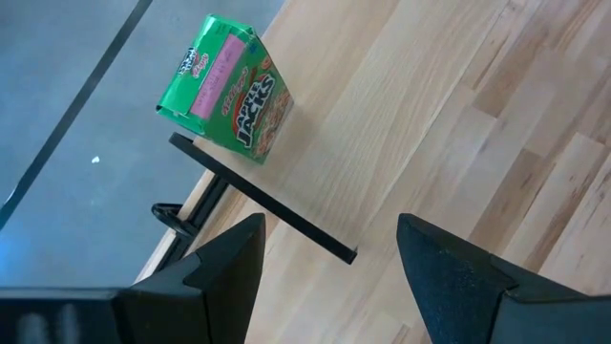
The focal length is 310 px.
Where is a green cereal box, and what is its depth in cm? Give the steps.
Position in the image: (225, 99)
Endpoints: (207, 139), (259, 39)
Span in pixels = √((259 − 207)² + (139 − 39)²) = 113 px
Physical span ≈ 7.4 cm
Depth = focal length × physical span / span in pixels = 310 × 7.4 / 113 = 20.3 cm
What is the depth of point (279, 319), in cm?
42.6
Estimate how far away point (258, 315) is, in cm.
43.2
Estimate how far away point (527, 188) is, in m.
0.394
